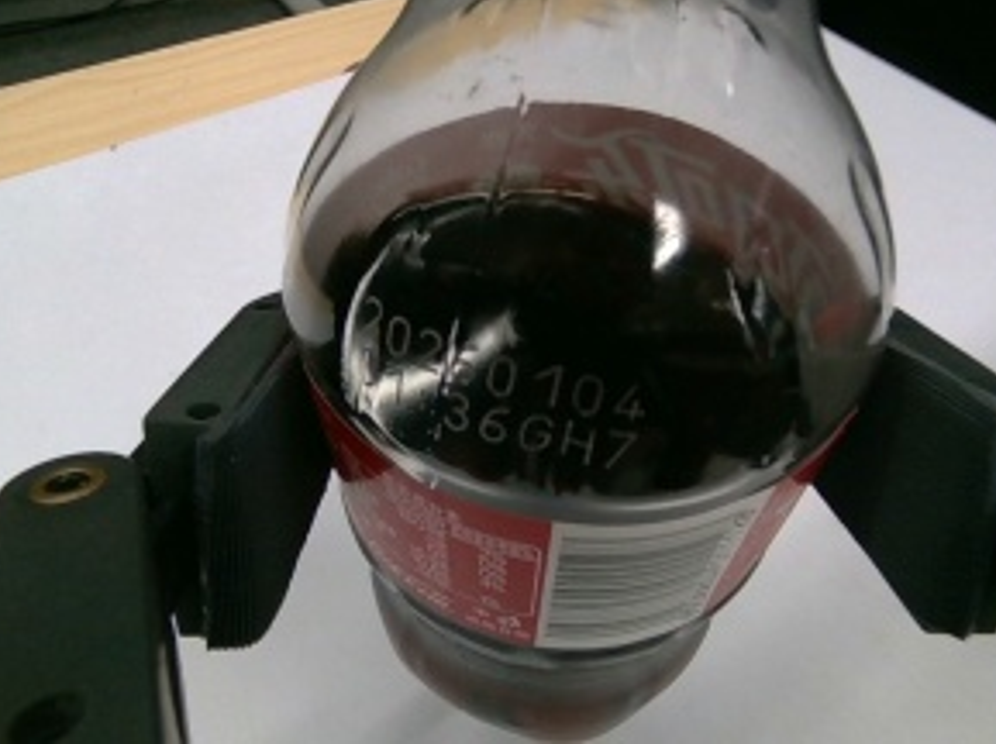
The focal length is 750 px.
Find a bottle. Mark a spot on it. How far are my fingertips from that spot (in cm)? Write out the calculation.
Where the fingertips would meet: at (577, 344), depth ≈ 11.2 cm
Bottle: at (587, 287), depth ≈ 6.8 cm
Forward = object depth − fingertip depth = 6.8 − 11.2 = -4.4 cm
Right of the fingertips ≈ -0.3 cm
Down from the fingertips ≈ -0.6 cm
Total distance = √(forward² + right² + down²) = √((-4.4)² + (-0.3)² + (-0.6)²) = 4.5 cm
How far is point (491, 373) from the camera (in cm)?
6.9
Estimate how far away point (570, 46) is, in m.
0.067
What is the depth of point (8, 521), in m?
0.066
